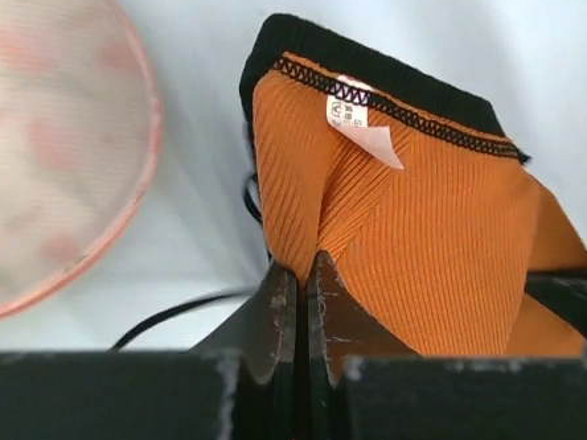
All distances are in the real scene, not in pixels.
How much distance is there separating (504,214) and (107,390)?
174mm

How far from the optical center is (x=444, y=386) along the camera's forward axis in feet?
0.11

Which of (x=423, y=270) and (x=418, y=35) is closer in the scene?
(x=423, y=270)

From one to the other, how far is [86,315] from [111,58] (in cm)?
13.3

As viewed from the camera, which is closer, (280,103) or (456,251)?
(280,103)

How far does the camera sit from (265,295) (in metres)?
0.11

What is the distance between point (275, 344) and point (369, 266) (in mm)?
82

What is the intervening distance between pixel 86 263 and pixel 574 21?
34.1cm

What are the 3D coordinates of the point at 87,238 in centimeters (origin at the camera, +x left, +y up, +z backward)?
(10.4, -0.9, -26.4)

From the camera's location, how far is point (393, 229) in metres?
0.16

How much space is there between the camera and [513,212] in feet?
0.61

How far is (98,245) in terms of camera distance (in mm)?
265

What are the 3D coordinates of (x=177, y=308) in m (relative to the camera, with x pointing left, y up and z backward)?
(0.064, -0.049, -0.290)

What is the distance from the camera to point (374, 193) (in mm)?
160

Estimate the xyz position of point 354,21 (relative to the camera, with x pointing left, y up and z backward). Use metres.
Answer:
(-0.035, 0.115, -0.292)

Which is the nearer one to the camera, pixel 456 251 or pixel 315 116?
pixel 315 116

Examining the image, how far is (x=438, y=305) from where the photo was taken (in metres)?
0.17

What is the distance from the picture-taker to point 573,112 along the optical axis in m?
0.35

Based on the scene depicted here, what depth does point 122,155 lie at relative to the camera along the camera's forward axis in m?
0.26

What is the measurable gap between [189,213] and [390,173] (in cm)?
14.9

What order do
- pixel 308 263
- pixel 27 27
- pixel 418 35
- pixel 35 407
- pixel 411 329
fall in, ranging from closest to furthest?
pixel 35 407
pixel 308 263
pixel 411 329
pixel 27 27
pixel 418 35

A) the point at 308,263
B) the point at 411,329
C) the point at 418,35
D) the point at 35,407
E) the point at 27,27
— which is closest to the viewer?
the point at 35,407

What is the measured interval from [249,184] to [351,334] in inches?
8.25
